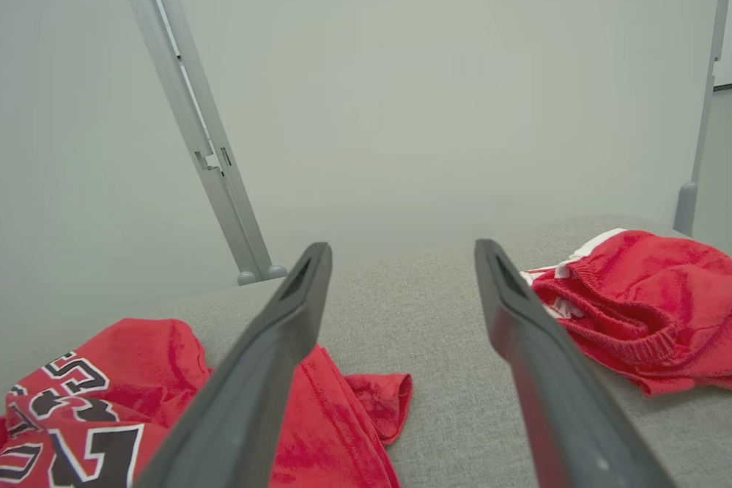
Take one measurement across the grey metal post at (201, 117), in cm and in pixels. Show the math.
Real span ~ 7.6 cm
Opposite edges: (179, 126), (217, 112)
Span in the image = sqrt((217 - 179)**2 + (126 - 112)**2) = 40 px
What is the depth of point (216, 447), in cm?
5.6
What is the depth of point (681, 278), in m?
0.274
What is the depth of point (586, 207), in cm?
78.0
